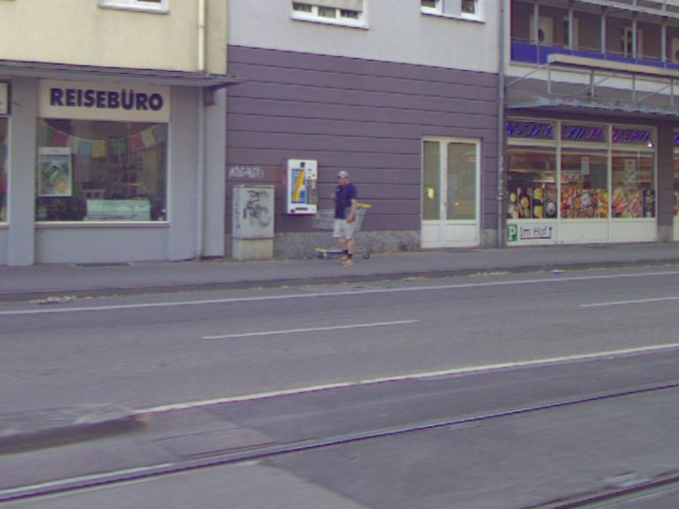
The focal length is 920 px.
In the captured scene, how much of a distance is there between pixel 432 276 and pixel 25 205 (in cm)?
704

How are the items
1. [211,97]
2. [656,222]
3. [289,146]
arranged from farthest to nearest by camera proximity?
[656,222] > [289,146] > [211,97]

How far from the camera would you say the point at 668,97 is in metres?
24.1

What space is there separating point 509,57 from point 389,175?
4587 mm

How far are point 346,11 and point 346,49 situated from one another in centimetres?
81

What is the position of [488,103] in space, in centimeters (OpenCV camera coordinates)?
(340, -339, 2182)

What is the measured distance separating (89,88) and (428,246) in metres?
7.87

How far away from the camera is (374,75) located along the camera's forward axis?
19591mm

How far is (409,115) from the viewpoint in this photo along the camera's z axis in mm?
20242

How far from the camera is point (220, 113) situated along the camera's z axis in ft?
56.6

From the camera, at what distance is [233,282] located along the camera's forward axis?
14447 mm

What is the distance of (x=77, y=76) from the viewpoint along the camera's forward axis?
15.8m

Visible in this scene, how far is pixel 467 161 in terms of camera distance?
2177cm

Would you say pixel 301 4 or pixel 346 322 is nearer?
pixel 346 322

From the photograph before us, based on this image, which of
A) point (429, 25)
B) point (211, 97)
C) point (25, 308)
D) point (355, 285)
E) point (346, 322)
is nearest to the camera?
point (346, 322)

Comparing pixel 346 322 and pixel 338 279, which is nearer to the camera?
pixel 346 322

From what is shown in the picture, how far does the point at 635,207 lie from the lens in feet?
84.5

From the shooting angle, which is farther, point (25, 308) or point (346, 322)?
point (25, 308)

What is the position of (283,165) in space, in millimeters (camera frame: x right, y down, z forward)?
(-1116, -1654, 17913)

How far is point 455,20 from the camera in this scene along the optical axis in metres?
21.0

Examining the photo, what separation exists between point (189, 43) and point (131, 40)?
1122 millimetres

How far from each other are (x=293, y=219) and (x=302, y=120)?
77.0 inches

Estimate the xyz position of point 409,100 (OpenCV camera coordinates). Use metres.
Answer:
(1.48, -3.24, 20.29)
